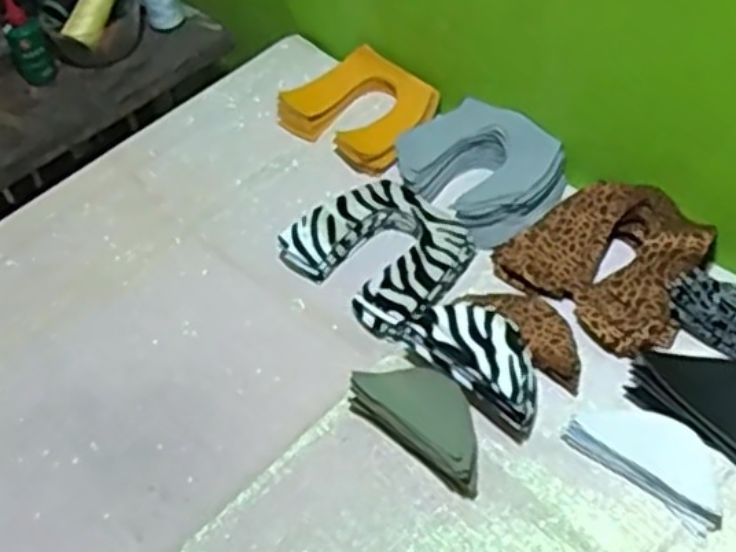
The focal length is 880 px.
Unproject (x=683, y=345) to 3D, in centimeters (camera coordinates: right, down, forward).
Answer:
(25.9, 5.7, 73.4)

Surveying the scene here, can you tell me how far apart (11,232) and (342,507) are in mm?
474

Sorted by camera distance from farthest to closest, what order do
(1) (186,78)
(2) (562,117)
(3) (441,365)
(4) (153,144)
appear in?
1. (1) (186,78)
2. (4) (153,144)
3. (2) (562,117)
4. (3) (441,365)

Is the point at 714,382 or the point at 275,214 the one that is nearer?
the point at 714,382

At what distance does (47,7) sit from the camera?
1037 millimetres

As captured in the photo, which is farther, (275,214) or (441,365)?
(275,214)

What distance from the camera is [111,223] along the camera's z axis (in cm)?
89.4

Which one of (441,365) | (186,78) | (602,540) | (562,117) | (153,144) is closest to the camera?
(602,540)

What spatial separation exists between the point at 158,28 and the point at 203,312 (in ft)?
1.608

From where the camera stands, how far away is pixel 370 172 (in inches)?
35.01

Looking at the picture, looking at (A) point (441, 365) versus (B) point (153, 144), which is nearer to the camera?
(A) point (441, 365)

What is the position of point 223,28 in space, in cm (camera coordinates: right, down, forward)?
(-19.0, -32.5, 114.8)

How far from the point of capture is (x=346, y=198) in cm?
84.5

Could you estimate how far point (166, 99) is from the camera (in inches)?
42.35

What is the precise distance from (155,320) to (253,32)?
1.595 ft

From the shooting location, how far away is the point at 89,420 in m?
0.739

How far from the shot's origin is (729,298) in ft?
2.366

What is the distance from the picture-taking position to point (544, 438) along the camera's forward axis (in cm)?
69.6

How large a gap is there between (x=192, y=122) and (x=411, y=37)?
261 mm

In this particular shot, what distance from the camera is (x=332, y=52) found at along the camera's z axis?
1.025 meters

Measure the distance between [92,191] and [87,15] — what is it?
270mm

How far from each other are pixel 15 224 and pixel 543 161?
1.770 feet

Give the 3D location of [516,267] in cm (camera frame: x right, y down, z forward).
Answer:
(13.1, -0.8, 78.2)
